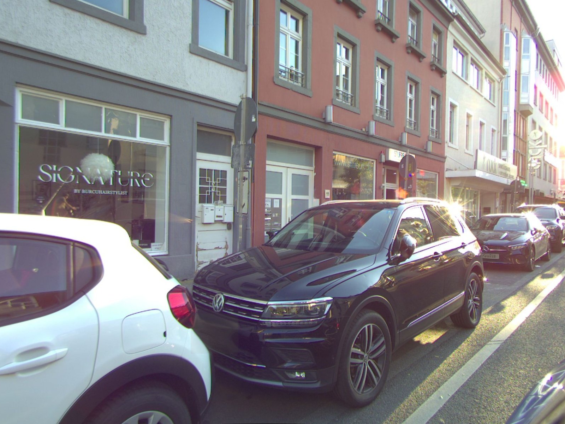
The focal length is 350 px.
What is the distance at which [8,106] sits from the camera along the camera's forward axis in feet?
15.3

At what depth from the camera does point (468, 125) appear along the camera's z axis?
18564 millimetres

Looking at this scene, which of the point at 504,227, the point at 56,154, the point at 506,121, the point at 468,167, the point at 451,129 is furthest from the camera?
the point at 506,121

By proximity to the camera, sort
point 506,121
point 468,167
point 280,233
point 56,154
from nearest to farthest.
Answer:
point 280,233
point 56,154
point 468,167
point 506,121

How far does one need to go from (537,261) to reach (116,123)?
11.8 meters

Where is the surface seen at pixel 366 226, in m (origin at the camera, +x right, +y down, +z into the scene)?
(1.32, 0.22, 5.65)

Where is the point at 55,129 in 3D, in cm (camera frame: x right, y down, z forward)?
(-344, -120, 513)

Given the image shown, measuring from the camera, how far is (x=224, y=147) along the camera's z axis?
323 inches

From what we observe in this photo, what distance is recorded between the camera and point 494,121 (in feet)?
72.8

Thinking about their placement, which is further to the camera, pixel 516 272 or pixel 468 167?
pixel 468 167

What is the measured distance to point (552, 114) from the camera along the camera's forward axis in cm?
3772

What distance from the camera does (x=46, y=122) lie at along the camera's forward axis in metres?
5.04

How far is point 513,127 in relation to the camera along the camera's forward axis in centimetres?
2397

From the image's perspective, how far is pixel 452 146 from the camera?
55.6 ft

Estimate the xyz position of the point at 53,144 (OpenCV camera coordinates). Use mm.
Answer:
(-6442, -1813, 9551)

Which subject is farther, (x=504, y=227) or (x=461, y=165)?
(x=461, y=165)

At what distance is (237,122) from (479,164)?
14.5 meters

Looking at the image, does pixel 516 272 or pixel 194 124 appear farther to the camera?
pixel 516 272

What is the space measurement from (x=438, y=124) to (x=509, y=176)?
7.03 m

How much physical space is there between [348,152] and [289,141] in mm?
2378

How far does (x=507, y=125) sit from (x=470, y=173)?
41.3ft

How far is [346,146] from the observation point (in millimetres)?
10610

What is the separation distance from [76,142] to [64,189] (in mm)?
1566
